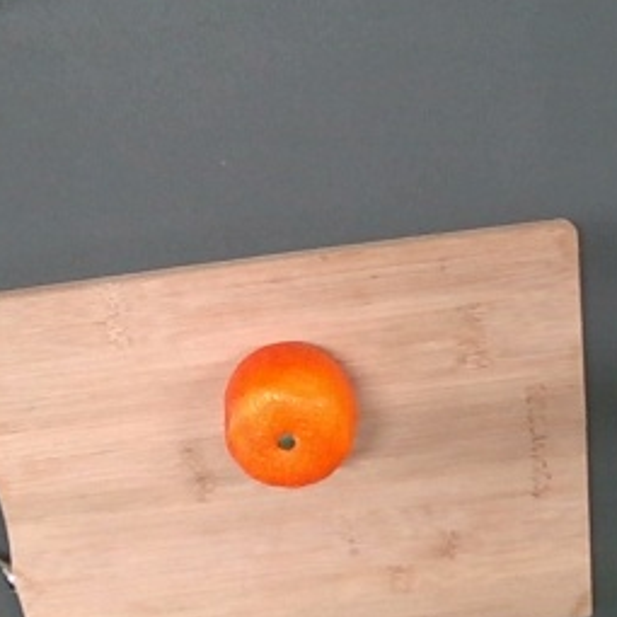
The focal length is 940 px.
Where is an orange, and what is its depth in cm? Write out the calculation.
Location: (289, 402)
Opposite edges: (291, 342), (291, 485)
Size in pixels = 485 - 342 = 143 px
Real size ~ 7.1 cm
Distance from the camera = focal length * real size / size in pixels = 940 * 7.1 / 143 = 46.7 cm
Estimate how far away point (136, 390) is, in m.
0.50
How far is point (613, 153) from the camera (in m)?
0.47
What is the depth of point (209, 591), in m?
0.54
